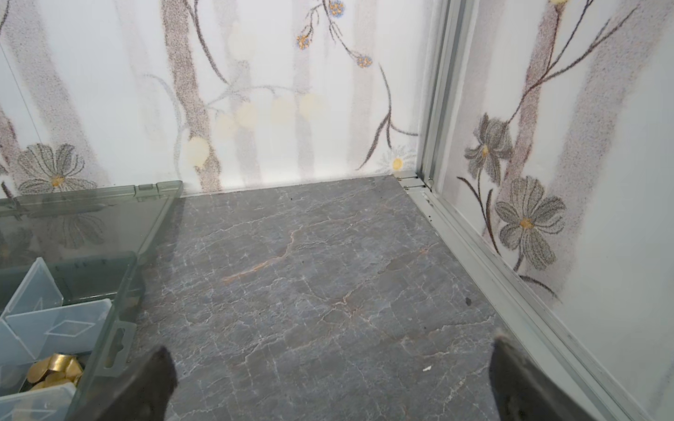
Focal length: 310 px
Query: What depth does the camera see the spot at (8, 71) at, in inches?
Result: 14.1
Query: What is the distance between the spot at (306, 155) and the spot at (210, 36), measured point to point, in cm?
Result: 20.5
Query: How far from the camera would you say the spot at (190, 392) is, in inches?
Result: 10.3
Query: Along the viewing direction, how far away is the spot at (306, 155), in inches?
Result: 19.7
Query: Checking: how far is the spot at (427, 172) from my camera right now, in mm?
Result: 561
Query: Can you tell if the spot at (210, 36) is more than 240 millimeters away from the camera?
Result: Yes
